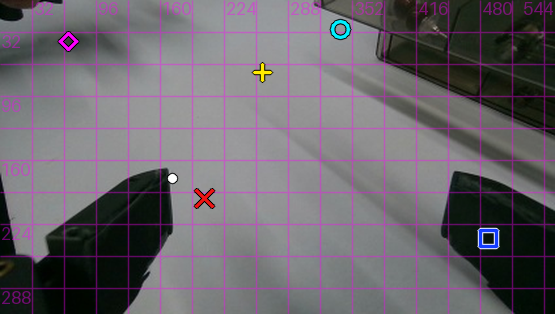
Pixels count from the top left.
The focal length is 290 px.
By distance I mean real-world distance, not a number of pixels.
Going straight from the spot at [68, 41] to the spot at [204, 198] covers 31.0 centimetres.
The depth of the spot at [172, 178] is 18.2 centimetres.
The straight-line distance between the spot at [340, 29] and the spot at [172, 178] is 20.9 centimetres.
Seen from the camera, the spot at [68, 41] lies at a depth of 33.7 centimetres.
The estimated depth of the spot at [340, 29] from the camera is 27.4 centimetres.
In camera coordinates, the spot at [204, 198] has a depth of 17.0 centimetres.
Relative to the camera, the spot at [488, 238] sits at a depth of 6.6 centimetres.
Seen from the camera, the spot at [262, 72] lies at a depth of 24.4 centimetres.
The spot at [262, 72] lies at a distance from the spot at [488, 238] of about 21.0 centimetres.
